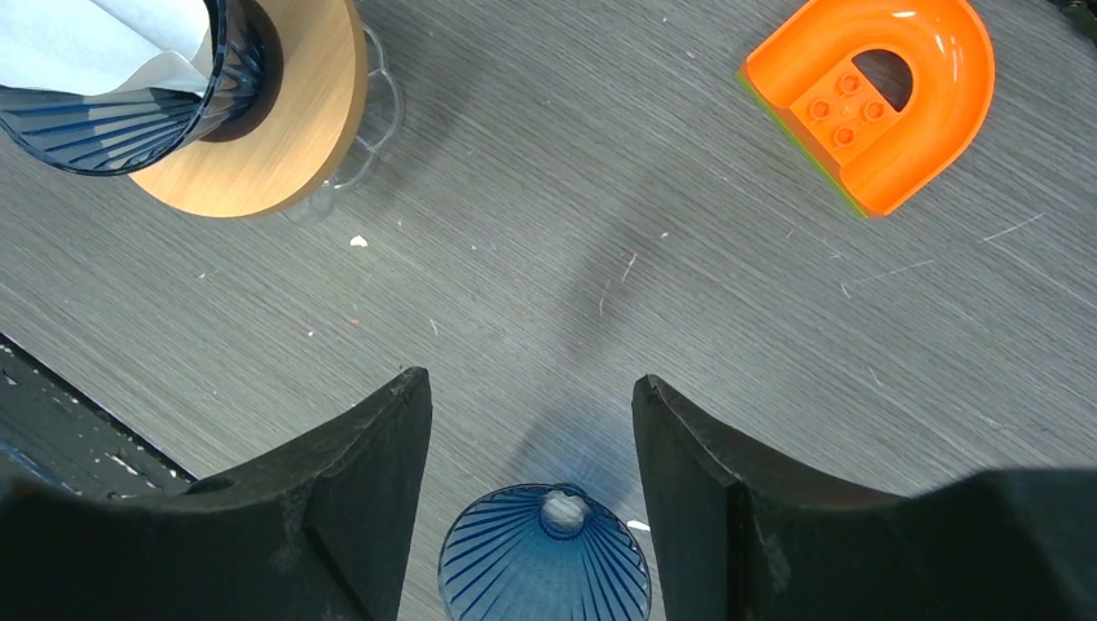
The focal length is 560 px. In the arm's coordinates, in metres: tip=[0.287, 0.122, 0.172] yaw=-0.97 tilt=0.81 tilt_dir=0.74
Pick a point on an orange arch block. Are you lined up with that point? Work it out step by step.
Orange arch block: at (881, 149)
Going straight down, the gripper lands at: (575, 327)
Error right in the picture: about 0.139 m
Error up in the picture: about 0.085 m
Picture right, in the arm's axes = (cos(yaw), sin(yaw)) = (cos(-0.97), sin(-0.97)) = (0.565, -0.825)
Picture up, in the arm's axes = (-sin(yaw), cos(yaw)) = (0.825, 0.565)
Move = error right * picture right + error up * picture up = 0.139 * (0.565, -0.825) + 0.085 * (0.825, 0.565) = (0.149, -0.067) m
Target = tip + move = (0.287, 0.122) + (0.149, -0.067) = (0.436, 0.055) m
Length of the move = sqrt(0.149^2 + (-0.067)^2) = 0.163 m
Lined up (within 0.02 m)? 0.163 >= 0.02, so no
